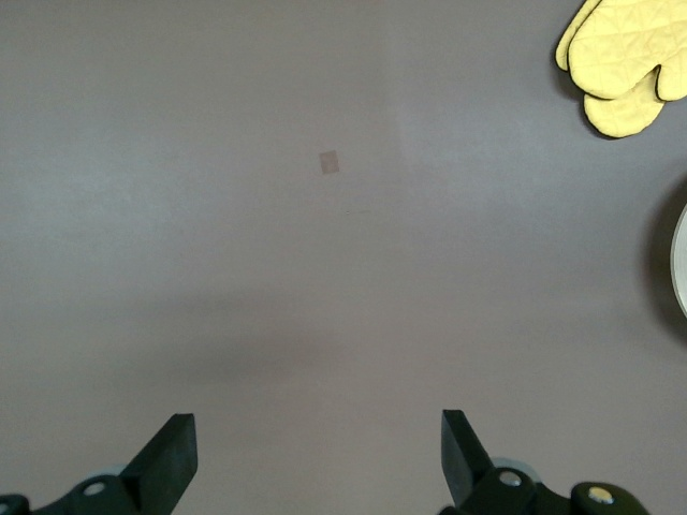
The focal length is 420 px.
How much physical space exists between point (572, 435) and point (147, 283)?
664 millimetres

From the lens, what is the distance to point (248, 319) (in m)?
0.607

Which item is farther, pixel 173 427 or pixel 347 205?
pixel 347 205

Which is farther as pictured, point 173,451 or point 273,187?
point 273,187

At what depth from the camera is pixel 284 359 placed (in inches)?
24.09

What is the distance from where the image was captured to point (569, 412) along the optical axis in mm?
604

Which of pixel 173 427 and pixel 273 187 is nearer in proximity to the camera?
pixel 173 427

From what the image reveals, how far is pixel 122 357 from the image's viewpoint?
622 mm

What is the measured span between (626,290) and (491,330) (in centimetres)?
19.7

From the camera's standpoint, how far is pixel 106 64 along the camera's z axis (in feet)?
1.892

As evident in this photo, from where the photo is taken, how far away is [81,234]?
60.4 cm

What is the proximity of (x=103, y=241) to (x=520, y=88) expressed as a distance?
627 mm

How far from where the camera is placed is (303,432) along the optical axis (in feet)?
2.046

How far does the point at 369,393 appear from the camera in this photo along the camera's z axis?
24.12 inches

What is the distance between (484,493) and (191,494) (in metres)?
0.681

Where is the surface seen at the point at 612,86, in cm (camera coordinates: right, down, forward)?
(33.9, -22.5, 52.7)

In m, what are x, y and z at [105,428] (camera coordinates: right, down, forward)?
(-0.372, 0.257, 0.636)

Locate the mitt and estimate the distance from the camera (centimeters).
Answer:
[622,64], 52.3 centimeters
